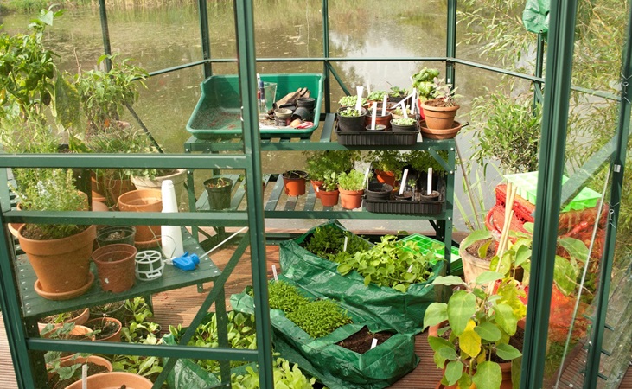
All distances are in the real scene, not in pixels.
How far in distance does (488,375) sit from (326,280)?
1410mm

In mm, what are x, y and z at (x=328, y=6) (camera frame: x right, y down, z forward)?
(96, -1389, 4984)

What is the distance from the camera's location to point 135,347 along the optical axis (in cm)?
241

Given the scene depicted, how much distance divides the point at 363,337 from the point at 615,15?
6.79 ft

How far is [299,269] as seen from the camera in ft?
13.7

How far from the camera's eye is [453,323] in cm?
281

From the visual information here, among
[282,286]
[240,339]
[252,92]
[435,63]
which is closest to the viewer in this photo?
[252,92]

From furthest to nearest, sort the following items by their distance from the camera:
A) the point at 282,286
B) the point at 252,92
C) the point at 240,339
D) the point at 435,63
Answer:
the point at 435,63, the point at 282,286, the point at 240,339, the point at 252,92

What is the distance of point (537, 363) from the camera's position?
2.37m

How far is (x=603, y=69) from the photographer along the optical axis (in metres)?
2.34

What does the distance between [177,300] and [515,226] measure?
7.03ft

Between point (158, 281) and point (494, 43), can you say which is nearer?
point (158, 281)

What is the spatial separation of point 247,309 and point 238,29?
998mm

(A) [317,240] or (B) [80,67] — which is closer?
(B) [80,67]

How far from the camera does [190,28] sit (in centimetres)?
226

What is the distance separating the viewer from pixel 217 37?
7.09 ft

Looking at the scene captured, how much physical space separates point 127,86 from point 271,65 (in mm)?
2927

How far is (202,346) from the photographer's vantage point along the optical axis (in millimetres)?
2426

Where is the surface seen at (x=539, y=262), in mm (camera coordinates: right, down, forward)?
(756, 230, 2287)

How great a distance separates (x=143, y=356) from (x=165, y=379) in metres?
0.12

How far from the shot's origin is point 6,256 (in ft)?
7.77

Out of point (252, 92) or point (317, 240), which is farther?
point (317, 240)

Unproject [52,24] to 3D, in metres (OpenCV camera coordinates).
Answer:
(-0.84, -0.54, 2.15)
